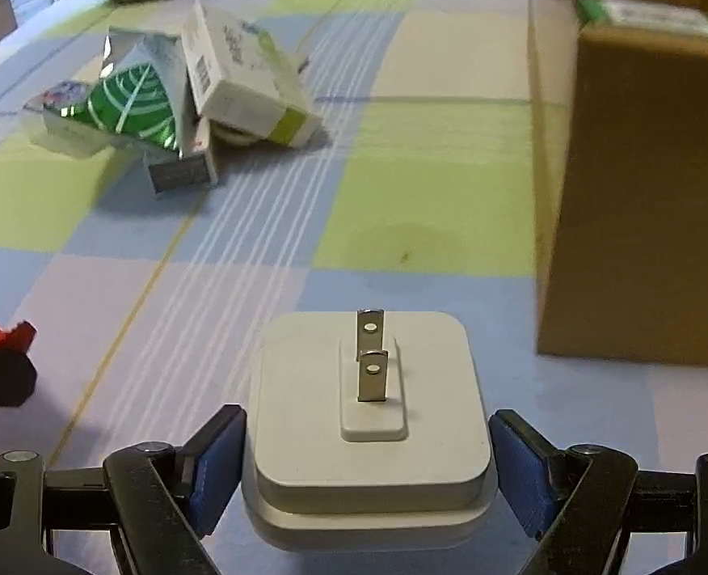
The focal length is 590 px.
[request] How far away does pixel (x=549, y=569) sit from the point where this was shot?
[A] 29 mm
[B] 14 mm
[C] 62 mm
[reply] [C] 62 mm
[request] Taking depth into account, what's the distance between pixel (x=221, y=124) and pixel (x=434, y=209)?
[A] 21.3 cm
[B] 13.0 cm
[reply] [B] 13.0 cm
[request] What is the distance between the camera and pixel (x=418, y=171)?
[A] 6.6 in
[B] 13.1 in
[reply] [B] 13.1 in
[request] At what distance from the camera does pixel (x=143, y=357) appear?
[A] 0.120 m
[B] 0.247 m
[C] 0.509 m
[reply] [B] 0.247 m
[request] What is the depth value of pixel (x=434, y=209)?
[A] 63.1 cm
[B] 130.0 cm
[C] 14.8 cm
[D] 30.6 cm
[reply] [D] 30.6 cm
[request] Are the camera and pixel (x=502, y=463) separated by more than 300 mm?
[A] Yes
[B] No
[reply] [B] No
